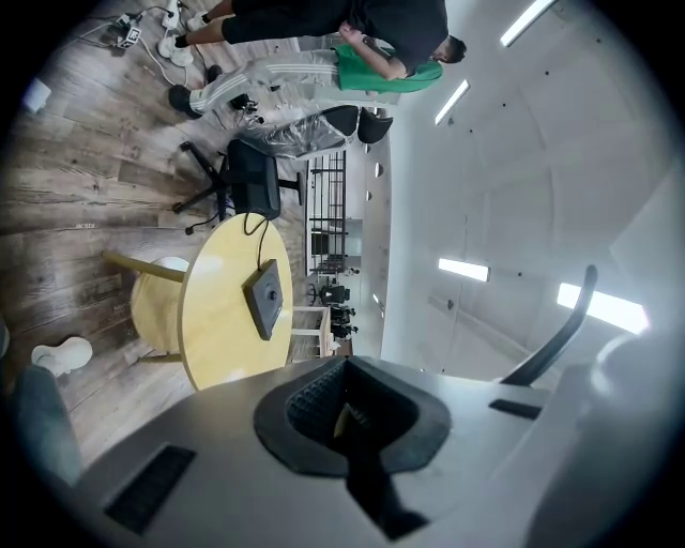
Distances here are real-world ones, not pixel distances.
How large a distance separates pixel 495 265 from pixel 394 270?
95.62 inches

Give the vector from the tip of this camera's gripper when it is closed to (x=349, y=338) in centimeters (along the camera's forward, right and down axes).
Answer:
(608.7, 20.4, 245.5)

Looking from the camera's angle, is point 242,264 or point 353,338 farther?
point 353,338

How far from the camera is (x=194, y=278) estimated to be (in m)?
0.222

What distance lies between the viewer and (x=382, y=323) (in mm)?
4756

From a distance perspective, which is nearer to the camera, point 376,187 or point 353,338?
point 376,187

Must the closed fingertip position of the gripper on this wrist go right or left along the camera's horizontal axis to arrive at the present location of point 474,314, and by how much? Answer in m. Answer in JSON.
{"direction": "right", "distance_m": 2.781}

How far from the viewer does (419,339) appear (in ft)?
15.366

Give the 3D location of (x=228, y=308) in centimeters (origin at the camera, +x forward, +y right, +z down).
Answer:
(32.2, -26.5, 7.5)

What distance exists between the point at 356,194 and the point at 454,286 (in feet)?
14.174

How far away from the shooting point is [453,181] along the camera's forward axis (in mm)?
3432

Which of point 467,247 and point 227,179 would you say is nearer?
point 227,179

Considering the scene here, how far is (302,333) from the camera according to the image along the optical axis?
2.044 m

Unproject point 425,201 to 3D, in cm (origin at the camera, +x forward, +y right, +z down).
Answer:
(395.0, 223.6, -204.9)

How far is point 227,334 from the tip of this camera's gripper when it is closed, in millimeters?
346

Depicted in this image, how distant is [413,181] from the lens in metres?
3.858

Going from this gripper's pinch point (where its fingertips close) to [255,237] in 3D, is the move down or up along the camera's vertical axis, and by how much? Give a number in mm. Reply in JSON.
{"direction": "up", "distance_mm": 170}

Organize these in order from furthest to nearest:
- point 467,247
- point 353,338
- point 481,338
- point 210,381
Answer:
point 353,338 → point 467,247 → point 481,338 → point 210,381

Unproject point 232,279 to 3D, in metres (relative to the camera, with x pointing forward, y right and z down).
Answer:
(0.341, -0.265, 0.009)

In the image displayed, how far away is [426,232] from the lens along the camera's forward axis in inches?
161.71

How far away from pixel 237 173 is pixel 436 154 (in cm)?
526.8

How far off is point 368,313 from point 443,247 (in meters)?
3.523

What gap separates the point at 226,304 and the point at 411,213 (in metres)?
4.620

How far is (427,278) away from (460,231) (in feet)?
5.215

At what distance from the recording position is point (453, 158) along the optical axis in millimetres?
3257

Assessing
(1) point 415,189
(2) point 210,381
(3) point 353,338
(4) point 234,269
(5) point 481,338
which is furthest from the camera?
(3) point 353,338

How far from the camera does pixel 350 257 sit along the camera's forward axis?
19.280 ft
